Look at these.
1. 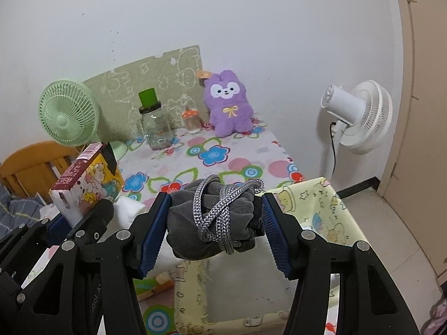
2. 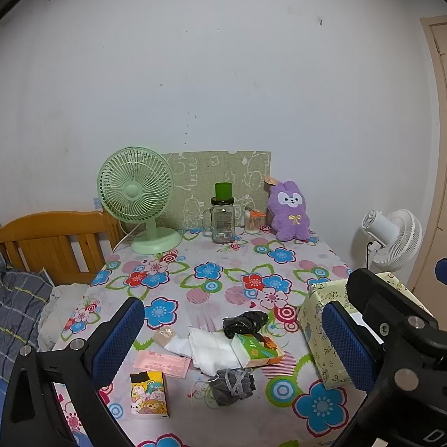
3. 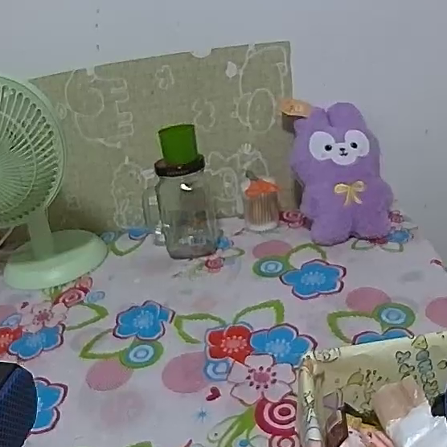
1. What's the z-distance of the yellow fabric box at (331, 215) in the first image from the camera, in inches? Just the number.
7.9
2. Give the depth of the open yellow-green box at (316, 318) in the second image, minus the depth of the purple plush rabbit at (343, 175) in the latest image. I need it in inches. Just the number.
-16.1
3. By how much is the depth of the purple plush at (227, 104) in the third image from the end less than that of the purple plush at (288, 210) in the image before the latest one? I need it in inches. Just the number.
4.5
